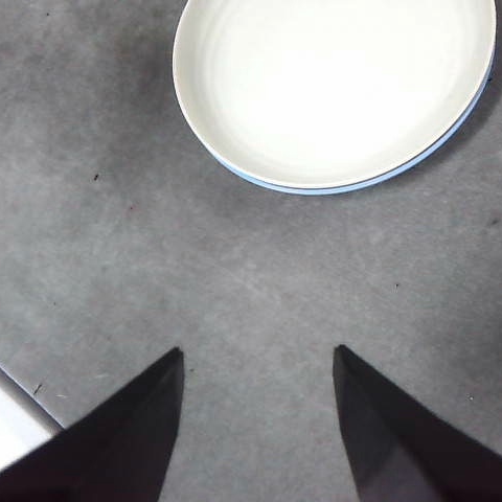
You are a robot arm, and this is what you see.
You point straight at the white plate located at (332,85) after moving 50 millimetres right and 60 millimetres up.
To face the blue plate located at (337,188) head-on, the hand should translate 49 millimetres right and 3 millimetres up.
